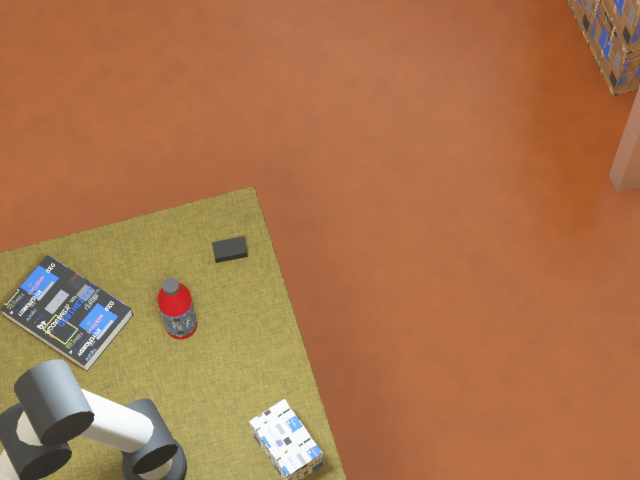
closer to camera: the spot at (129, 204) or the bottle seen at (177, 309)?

bottle seen at (177, 309)

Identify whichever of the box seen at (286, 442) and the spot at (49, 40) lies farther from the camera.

spot at (49, 40)

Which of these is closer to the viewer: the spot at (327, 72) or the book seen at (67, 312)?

book seen at (67, 312)

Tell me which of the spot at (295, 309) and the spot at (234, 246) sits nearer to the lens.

spot at (234, 246)

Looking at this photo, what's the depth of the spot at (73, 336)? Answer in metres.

2.55

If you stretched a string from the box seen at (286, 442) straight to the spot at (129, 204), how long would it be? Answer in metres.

1.29

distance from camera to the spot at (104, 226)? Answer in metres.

2.70

